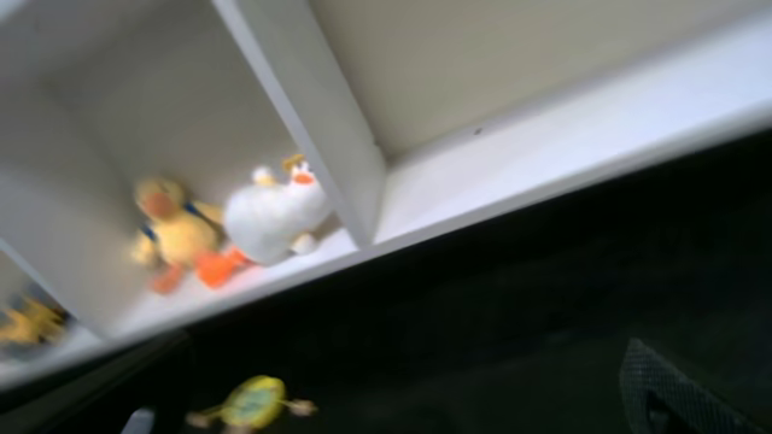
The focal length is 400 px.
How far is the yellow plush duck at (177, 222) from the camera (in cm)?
47.8
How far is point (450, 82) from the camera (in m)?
0.448
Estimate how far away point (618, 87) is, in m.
0.373
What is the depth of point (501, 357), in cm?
28.9
